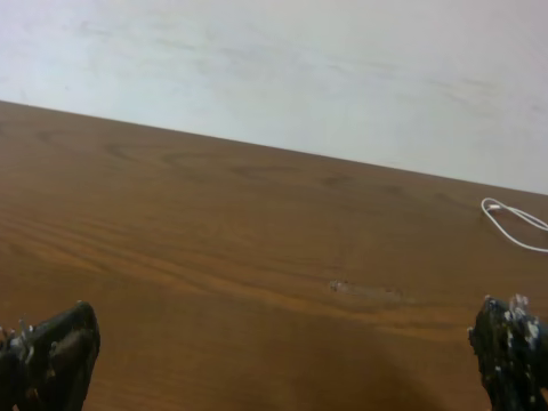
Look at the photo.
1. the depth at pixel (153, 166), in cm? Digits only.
52.2
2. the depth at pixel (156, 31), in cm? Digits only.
56.7
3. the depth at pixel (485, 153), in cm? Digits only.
57.1
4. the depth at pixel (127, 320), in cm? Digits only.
29.8
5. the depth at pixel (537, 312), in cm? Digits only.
35.4
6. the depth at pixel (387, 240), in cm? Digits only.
43.0
